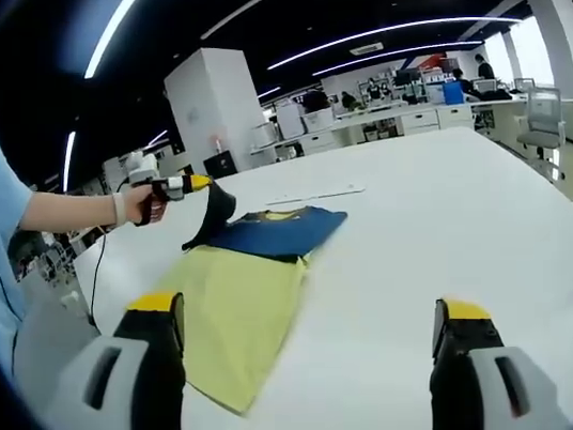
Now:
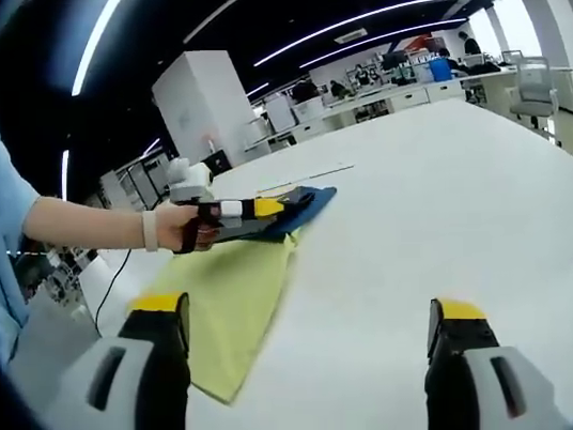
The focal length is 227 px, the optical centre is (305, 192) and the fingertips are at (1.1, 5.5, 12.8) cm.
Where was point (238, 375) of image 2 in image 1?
[251, 390]
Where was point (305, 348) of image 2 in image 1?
[316, 368]
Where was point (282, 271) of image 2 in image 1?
[295, 293]
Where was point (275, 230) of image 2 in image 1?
[286, 250]
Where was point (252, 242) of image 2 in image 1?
[263, 258]
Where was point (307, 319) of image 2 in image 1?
[318, 341]
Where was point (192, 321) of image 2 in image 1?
[188, 323]
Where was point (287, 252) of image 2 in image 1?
[299, 275]
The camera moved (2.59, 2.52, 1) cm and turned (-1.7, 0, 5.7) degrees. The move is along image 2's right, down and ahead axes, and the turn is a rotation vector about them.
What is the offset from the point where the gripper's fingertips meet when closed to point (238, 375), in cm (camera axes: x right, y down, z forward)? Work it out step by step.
Same point in image 1: (251, 390)
Lens distortion: too large to triangulate
Depth by eye ≈ 14.5 cm
Right of the camera ≈ -5.9 cm
Down from the camera ≈ 16.2 cm
From the fingertips = (right, down, depth) − fingertips = (-5.9, 16.2, 14.5) − (1.1, 5.5, 12.8) = (-7.0, 10.7, 1.7) cm
Would the fingertips close on that exact spot? no
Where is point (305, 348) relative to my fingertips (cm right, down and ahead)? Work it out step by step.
Same point in image 1: (316, 368)
Lens distortion: too large to triangulate
Depth by eye ≈ 15.9 cm
Right of the camera ≈ 0.0 cm
Down from the camera ≈ 13.1 cm
From the fingertips = (right, down, depth) − fingertips = (0.0, 13.1, 15.9) − (1.1, 5.5, 12.8) = (-1.1, 7.6, 3.1) cm
Would the fingertips close on that exact spot? no
